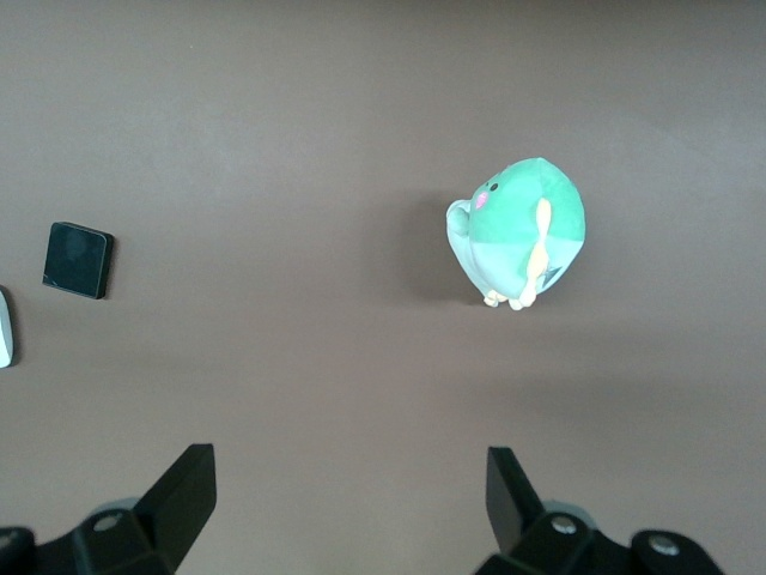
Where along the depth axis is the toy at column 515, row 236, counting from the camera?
It's 0.398m away.

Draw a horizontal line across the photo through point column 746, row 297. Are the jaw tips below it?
Yes.

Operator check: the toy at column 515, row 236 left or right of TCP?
Confirmed: right.

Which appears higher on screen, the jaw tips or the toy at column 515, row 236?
In the picture, the toy at column 515, row 236 appears higher than the jaw tips.

